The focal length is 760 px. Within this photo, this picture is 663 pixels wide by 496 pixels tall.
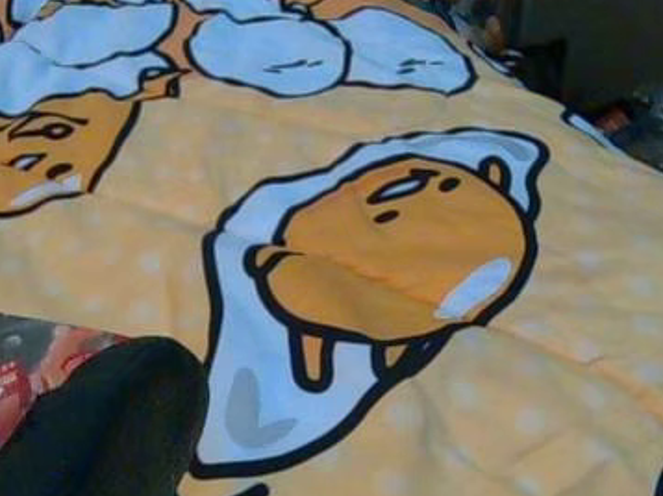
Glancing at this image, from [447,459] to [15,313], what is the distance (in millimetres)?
188

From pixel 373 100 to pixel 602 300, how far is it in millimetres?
201

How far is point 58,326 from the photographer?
0.310 metres

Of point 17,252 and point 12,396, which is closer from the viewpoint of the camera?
point 12,396

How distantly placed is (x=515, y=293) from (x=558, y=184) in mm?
91

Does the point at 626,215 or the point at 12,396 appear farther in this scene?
the point at 626,215

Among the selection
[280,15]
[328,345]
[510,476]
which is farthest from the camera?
[280,15]

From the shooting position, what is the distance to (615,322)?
0.305 m

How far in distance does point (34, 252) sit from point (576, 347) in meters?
0.245

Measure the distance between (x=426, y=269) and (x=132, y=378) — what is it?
0.834 ft

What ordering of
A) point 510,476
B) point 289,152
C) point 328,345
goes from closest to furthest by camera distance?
1. point 510,476
2. point 328,345
3. point 289,152

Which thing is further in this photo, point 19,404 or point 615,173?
point 615,173

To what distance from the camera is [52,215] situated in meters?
0.385

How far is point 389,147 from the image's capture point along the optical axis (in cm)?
40.7

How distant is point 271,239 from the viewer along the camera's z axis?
0.353 m

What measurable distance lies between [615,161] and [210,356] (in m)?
0.249

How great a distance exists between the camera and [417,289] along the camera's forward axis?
1.061 feet

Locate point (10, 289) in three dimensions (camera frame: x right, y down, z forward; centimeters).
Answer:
(-13.8, 1.9, 33.6)

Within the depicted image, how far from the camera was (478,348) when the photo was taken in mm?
293

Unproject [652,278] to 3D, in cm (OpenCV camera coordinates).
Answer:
(14.0, 1.4, 32.5)

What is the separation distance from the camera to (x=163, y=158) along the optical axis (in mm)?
422

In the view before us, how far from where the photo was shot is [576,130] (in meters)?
0.448

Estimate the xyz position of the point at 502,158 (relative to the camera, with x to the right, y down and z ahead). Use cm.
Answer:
(8.9, -4.6, 40.0)
